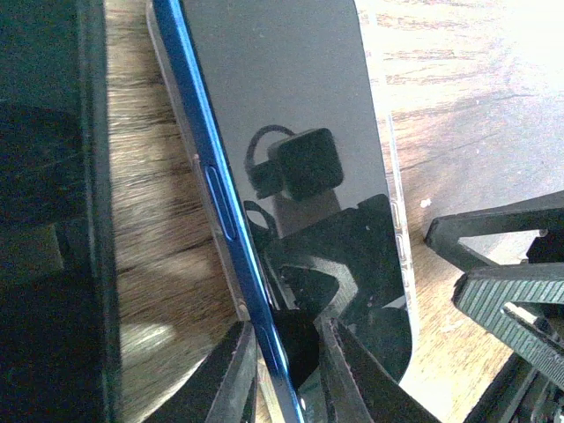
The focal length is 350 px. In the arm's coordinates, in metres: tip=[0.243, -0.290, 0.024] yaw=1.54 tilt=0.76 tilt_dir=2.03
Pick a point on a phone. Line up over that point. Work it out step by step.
Phone: pixel (267, 78)
Going straight down, the gripper lands at: (287, 340)
Error right in the image ~ -0.007 m
Error up in the image ~ 0.068 m
Image right, in the arm's axes = (cos(yaw), sin(yaw)) = (cos(1.54), sin(1.54)) = (0.031, 1.000)
Image up, in the arm's axes = (-sin(yaw), cos(yaw)) = (-1.000, 0.031)
Move = error right * image right + error up * image up = -0.007 * (0.031, 1.000) + 0.068 * (-1.000, 0.031) = (-0.068, -0.005) m
Goal = tip + move = (0.243, -0.290) + (-0.068, -0.005) = (0.175, -0.295) m
Distance to move = sqrt((-0.068)**2 + (-0.005)**2) = 0.068 m
Lined up to begin with (within 0.02 m)? 0.068 >= 0.02, so no
